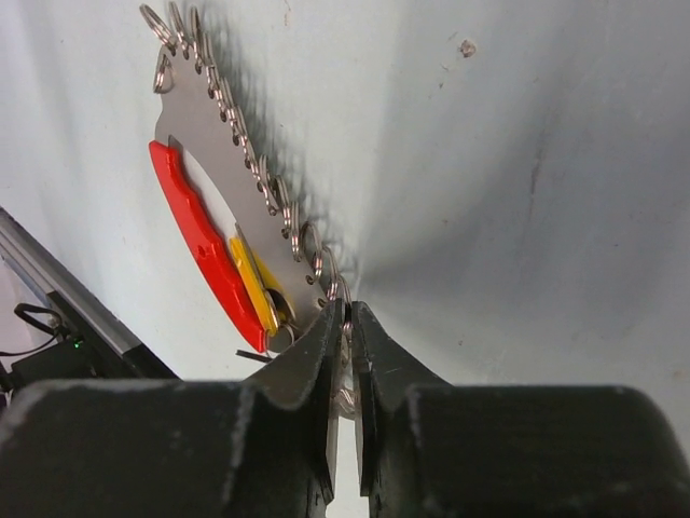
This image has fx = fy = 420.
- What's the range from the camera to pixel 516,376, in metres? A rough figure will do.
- Its depth is about 0.13 m.
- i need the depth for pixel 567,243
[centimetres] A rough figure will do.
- The depth is 11 cm.
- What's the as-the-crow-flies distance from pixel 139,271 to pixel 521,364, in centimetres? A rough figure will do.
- Approximately 26 cm.
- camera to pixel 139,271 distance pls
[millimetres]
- Roughly 294 mm from the viewpoint.
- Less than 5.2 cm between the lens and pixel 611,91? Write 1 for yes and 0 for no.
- 0
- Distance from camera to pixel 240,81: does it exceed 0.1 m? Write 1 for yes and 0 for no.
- 1
